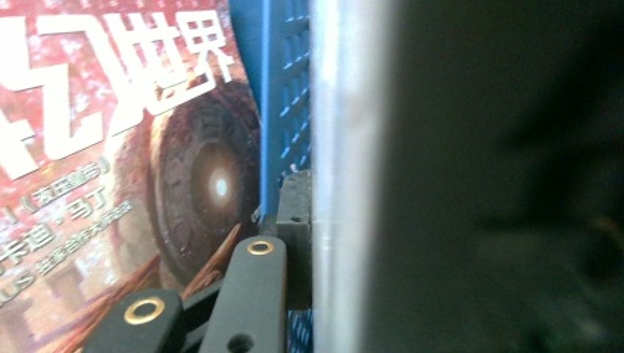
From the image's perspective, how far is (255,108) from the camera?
22.0cm

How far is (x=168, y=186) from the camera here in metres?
0.140

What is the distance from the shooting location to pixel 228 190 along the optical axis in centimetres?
18.2

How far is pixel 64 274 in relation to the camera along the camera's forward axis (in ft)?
0.320

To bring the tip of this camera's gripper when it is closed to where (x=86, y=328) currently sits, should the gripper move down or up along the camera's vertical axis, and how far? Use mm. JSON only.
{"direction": "down", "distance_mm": 43}

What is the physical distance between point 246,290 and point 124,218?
77 millimetres

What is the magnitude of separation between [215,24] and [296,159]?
0.312 feet

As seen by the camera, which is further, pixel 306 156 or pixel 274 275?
pixel 306 156

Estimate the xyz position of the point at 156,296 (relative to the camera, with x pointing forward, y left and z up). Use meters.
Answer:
(0.067, 0.033, -0.025)

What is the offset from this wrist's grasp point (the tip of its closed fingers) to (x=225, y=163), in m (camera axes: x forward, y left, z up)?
(0.069, 0.057, 0.014)

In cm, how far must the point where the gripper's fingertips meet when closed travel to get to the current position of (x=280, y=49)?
6.4

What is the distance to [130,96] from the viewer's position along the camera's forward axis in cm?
12.5

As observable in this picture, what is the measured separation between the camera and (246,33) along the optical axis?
20.3cm

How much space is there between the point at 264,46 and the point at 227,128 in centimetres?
7.9

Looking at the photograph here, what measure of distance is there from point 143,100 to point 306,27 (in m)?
0.086

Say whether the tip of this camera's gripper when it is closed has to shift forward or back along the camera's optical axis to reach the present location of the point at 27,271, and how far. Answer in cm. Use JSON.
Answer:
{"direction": "back", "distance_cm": 2.3}

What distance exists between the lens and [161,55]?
0.143m

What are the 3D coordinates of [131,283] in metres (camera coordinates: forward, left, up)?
(0.119, 0.067, -0.040)

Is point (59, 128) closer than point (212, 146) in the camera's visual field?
Yes

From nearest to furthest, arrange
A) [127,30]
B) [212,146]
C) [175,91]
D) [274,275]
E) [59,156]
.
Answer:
[274,275]
[59,156]
[127,30]
[175,91]
[212,146]

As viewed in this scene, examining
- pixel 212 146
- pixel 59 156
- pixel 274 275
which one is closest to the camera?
pixel 274 275

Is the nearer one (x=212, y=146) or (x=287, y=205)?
(x=287, y=205)

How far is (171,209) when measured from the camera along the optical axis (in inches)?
5.53

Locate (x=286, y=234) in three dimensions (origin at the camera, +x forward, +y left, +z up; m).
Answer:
(0.090, 0.007, -0.016)

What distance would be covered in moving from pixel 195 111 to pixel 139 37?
0.040 meters

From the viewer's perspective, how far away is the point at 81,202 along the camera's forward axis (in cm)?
10.5

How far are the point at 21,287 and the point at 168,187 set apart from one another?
0.061 m
